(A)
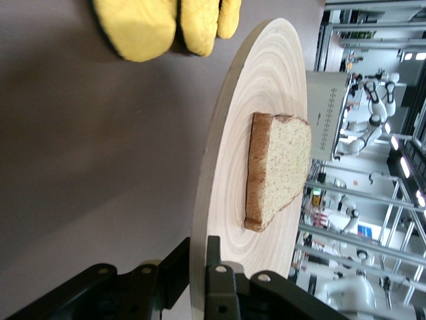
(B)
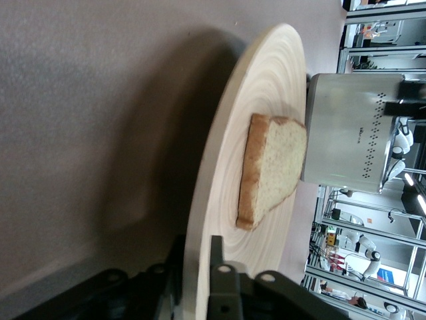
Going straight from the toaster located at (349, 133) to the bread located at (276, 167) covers 30.6 centimetres.
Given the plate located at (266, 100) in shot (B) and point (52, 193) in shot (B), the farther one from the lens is the plate located at (266, 100) in shot (B).
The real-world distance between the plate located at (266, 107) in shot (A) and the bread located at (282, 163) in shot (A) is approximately 5.4 centimetres.
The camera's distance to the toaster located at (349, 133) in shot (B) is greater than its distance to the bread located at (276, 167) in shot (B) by 23.1 centimetres.
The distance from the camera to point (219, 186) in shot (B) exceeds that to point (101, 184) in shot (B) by 4.7 centimetres.
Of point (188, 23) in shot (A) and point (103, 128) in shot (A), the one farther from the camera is point (188, 23) in shot (A).
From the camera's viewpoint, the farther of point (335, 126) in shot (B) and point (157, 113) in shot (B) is point (335, 126) in shot (B).
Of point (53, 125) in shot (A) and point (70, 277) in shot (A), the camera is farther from point (70, 277) in shot (A).
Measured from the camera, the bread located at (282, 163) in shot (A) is 24.1 centimetres away.
